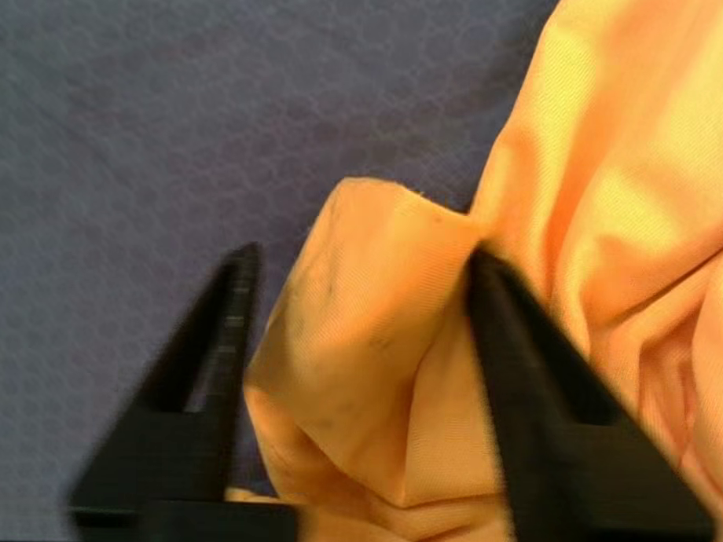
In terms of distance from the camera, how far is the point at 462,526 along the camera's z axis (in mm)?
139

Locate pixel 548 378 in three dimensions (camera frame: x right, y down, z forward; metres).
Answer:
(0.033, 0.019, 0.094)

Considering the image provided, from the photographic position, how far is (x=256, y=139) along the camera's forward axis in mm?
134

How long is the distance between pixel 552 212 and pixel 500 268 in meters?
0.020

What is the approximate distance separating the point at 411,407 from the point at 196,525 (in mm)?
77

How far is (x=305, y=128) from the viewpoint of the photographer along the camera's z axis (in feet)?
0.435

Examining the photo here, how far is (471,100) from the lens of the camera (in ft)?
0.418

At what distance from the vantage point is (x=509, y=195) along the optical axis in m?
0.125

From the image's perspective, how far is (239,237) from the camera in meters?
0.139

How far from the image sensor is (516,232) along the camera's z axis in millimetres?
126

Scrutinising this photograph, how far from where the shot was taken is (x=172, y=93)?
0.436ft

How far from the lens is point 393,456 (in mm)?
133

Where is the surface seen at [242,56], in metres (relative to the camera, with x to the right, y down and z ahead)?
(-0.031, -0.056, 0.131)

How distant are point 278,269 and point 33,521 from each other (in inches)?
5.02

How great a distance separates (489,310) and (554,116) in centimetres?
4.8

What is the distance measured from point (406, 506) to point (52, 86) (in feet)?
0.490

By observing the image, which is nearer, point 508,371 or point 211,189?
point 508,371

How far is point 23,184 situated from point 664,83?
166mm

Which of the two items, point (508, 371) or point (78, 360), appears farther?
point (78, 360)

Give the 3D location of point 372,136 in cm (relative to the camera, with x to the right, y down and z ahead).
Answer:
(0.3, -3.4, 13.1)

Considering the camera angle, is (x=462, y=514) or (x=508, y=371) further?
(x=462, y=514)
